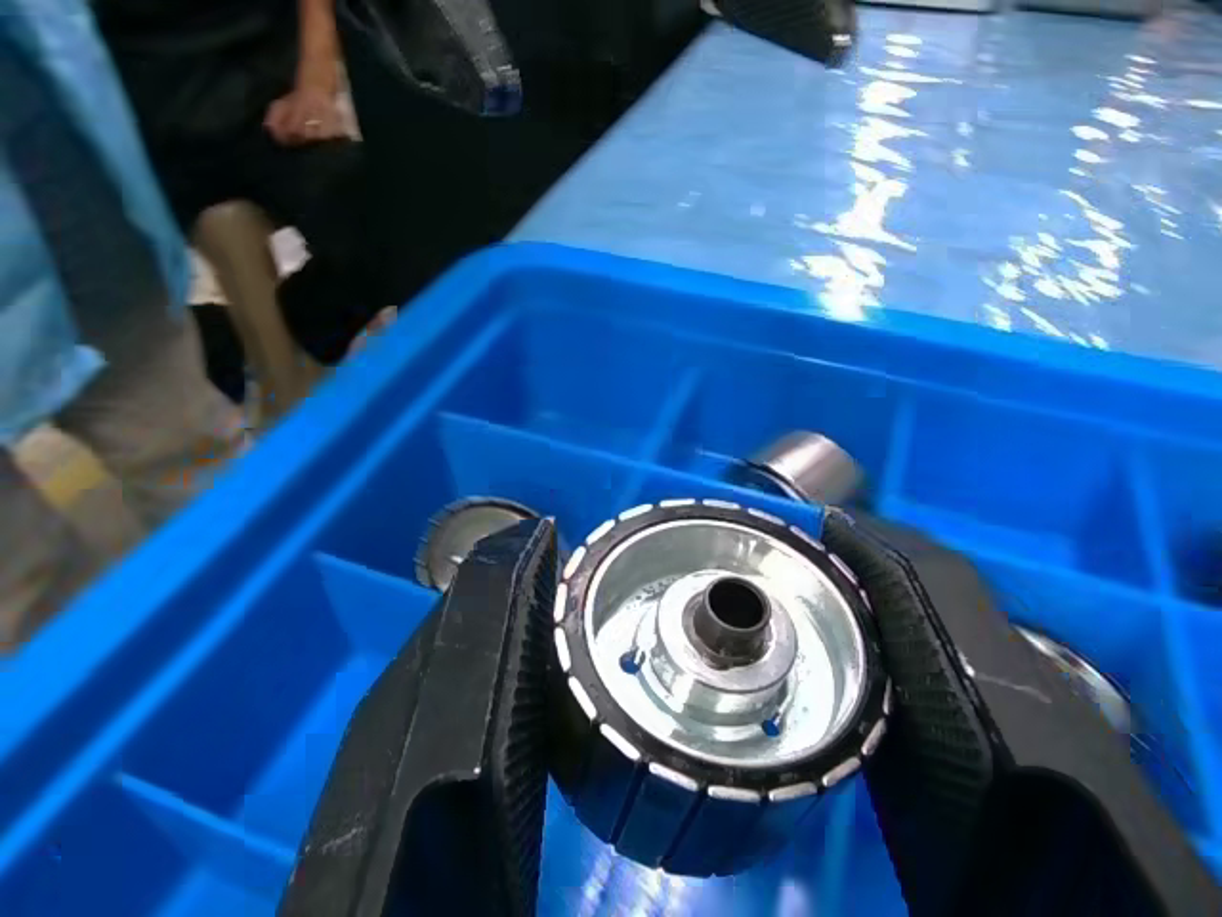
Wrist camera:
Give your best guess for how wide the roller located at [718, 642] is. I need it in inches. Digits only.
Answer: 1.3
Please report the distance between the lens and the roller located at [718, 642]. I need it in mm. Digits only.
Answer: 72
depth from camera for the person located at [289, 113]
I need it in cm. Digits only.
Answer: 90.7
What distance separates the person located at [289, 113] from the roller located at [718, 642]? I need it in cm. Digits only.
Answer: 101.5
